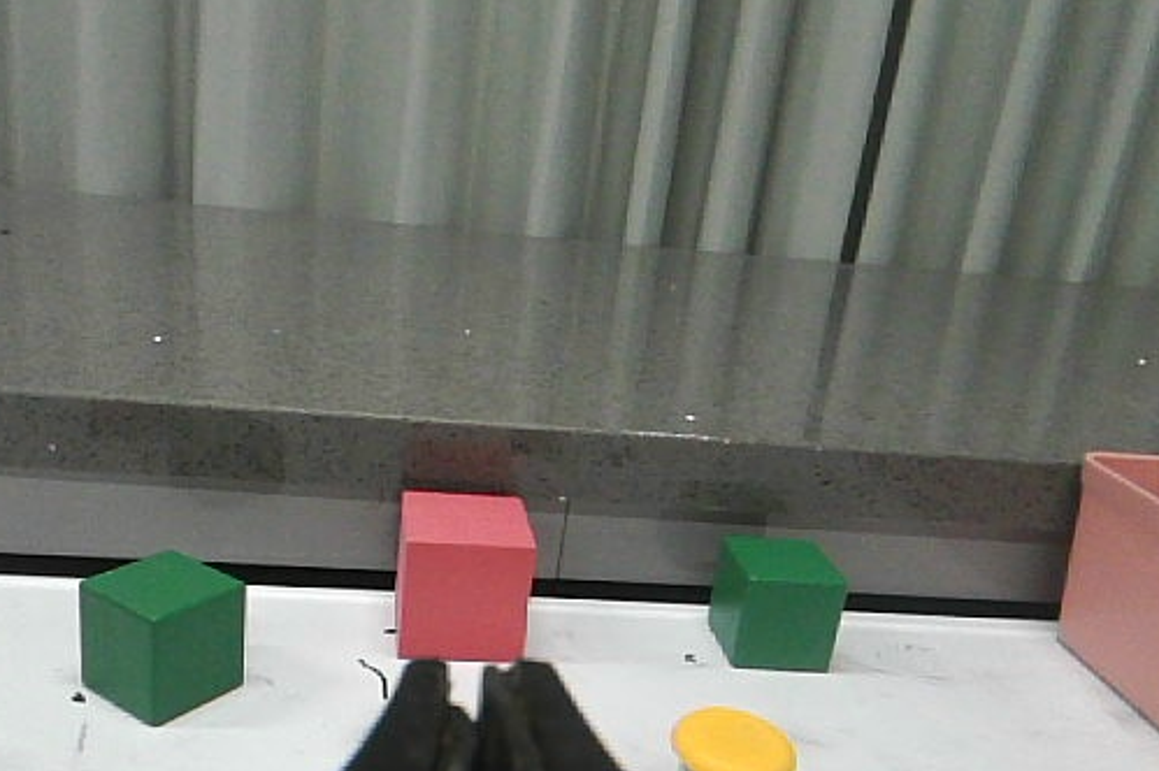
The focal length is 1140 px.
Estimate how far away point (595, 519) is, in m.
0.595
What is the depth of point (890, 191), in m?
1.187
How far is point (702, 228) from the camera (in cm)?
119.6
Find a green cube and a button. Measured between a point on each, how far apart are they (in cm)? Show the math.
Green cube: pixel (161, 616), depth ≈ 44.7 cm
Button: pixel (730, 748), depth ≈ 35.2 cm
Difference across the image ≈ 20.5 cm
Depth difference = 44.7 - 35.2 = 9.5 cm
Straight-line distance = √(difference across the image² + depth difference²) = √(20.5² + 9.5²) = 22.6 cm
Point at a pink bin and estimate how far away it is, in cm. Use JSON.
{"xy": [1148, 602], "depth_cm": 53.7}
